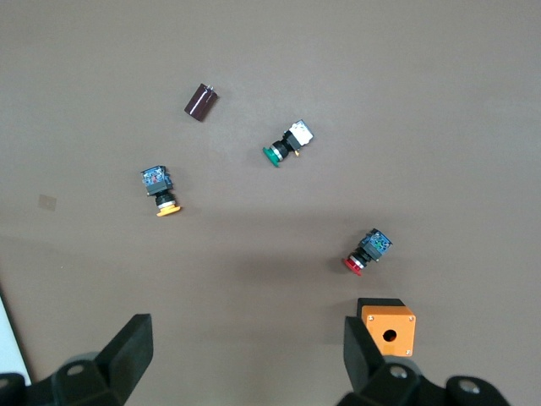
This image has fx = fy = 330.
**Question:** Could you tell me the side and height adjustment to line the gripper up with the green button at (286, 144), in millimetres? Roughly is fine.
**Answer:** right 35 millimeters / up 113 millimeters

**Question:** how to center the jaws on the orange box at (389, 329)? left or right, up or down, how much
Report lengths in millimetres. Roughly is fine.
**Answer:** right 201 millimeters / down 181 millimeters

**Question:** How far should I advance the hand so its fingertips are level with the red button at (366, 251), in millimetres? Roughly is fine.
**Answer:** 365 millimeters

**Question:** Figure out whether the red button at (366, 251) lies left or right of the hand.
**Answer:** right

**Question:** How much approach distance remains between the fingertips and the green button at (286, 144), in millimetres? Roughly is fine.
**Answer:** 366 millimeters

